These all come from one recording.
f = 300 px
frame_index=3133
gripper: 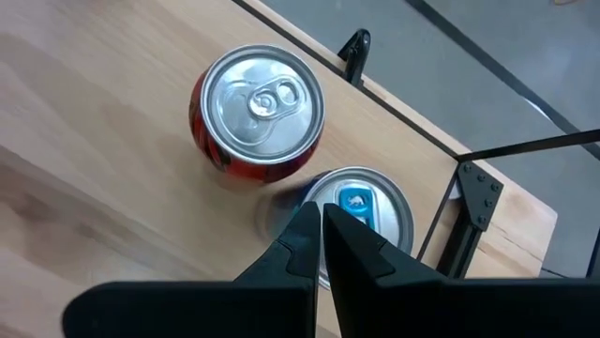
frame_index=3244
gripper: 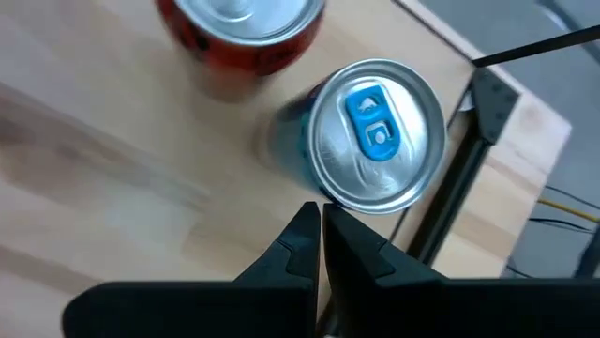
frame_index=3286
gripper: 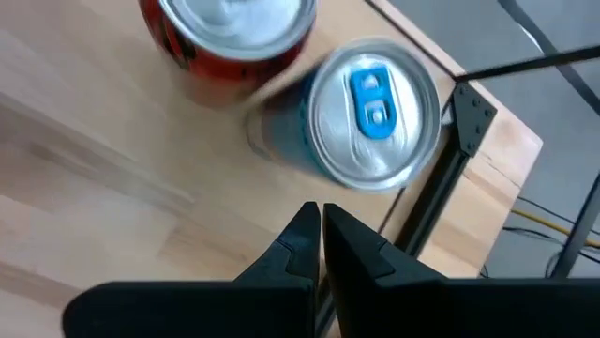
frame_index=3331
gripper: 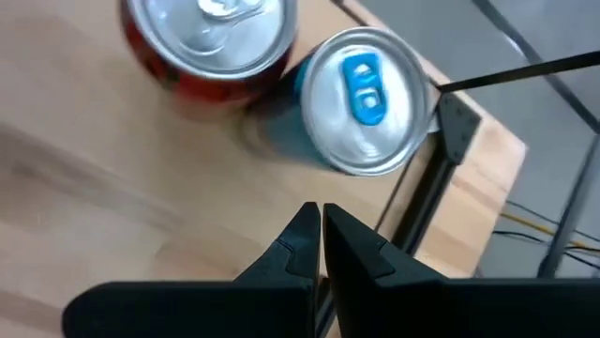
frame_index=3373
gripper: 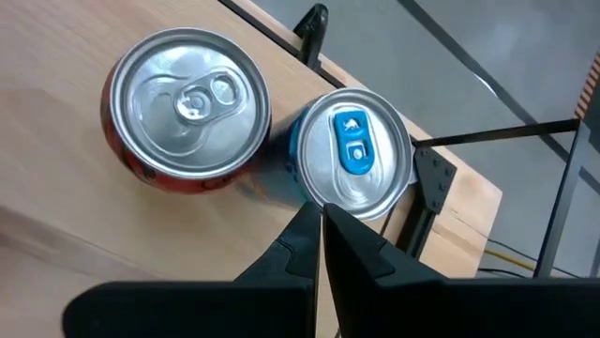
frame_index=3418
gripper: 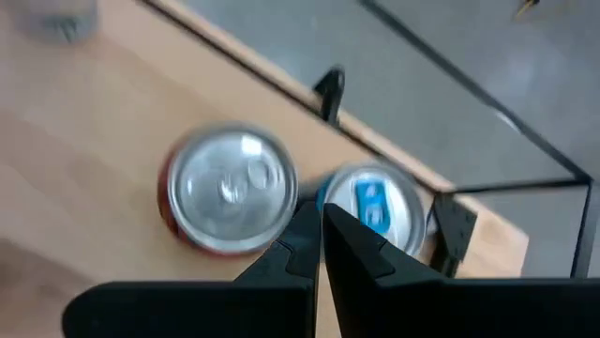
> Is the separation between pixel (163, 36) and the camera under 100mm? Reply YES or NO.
NO.
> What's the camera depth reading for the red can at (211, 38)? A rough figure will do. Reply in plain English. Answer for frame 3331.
Estimated at 101mm.
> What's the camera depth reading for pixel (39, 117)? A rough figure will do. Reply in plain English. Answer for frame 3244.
Around 229mm.
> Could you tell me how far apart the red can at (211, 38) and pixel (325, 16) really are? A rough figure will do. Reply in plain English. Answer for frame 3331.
Around 171mm, point to point.
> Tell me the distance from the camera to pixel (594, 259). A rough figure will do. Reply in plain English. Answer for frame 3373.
Approximately 1899mm.
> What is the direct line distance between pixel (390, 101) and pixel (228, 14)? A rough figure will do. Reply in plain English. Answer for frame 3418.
Estimated: 775mm.
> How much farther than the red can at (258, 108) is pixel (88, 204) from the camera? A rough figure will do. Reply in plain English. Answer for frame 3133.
Just about 126mm.
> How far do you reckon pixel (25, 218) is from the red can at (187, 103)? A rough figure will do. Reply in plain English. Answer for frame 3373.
It comes to 162mm.
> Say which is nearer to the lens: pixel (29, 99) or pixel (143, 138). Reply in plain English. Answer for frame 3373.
Pixel (143, 138), it seems.
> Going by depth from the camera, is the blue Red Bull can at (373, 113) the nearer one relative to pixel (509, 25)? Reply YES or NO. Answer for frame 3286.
YES.
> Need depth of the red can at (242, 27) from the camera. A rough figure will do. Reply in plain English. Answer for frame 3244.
That's 101mm.
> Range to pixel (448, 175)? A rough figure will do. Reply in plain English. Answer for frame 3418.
1396mm or so.
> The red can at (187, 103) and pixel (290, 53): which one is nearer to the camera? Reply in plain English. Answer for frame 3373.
I'd say the red can at (187, 103).
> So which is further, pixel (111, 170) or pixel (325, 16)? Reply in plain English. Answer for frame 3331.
I think pixel (325, 16).
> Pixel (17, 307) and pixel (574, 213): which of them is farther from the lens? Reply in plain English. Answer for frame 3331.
I'd go with pixel (17, 307).
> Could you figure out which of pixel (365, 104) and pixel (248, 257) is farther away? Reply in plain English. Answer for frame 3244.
Pixel (248, 257) is the more distant one.
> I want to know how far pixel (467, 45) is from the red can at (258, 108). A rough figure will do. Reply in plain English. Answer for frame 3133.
Close to 1647mm.
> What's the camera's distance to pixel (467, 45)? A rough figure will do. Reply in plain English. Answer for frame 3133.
Its depth is about 1443mm.
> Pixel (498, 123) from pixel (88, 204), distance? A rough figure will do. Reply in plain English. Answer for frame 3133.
I'd say 1644mm.
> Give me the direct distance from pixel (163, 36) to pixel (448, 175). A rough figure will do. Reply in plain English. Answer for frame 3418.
Looks like 1408mm.
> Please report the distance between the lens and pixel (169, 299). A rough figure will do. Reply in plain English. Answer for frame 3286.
I'd estimate 33mm.
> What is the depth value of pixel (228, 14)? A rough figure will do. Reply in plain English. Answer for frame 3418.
It's 1198mm away.
